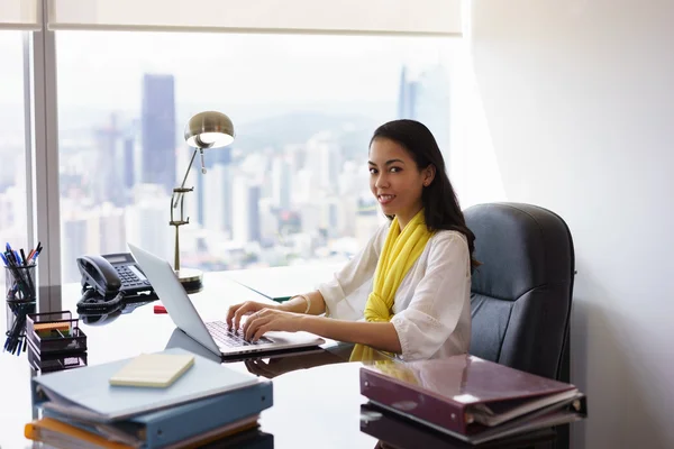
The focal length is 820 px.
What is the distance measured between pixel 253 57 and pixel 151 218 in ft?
2.29

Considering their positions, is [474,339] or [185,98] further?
[185,98]

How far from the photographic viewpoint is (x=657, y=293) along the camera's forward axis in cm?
232

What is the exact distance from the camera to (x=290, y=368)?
1.53m

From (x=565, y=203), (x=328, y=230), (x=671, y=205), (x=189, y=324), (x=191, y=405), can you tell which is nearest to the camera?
(x=191, y=405)

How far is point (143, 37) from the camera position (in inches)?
112

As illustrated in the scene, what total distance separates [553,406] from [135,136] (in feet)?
6.88

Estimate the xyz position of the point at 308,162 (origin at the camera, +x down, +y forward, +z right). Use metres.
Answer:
(-0.24, 3.15, -0.11)

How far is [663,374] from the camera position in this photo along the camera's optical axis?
233cm

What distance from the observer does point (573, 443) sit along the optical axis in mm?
2648

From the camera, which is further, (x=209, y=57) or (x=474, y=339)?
(x=209, y=57)

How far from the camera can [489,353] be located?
1.89m

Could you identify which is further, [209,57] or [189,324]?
[209,57]

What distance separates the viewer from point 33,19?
8.70 ft

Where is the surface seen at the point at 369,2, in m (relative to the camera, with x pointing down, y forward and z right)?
(-0.83, 3.06, 0.12)

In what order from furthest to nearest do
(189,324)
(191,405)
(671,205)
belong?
(671,205) → (189,324) → (191,405)

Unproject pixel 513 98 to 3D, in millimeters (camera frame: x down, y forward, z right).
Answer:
(-455, 2938, 638)

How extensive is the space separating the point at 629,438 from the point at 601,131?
3.08 ft

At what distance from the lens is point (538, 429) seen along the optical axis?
1.11 m

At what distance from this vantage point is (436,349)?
1.73m

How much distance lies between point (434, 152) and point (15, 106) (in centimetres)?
153

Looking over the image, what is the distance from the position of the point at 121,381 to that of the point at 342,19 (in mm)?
2189

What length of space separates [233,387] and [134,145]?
1.93 meters
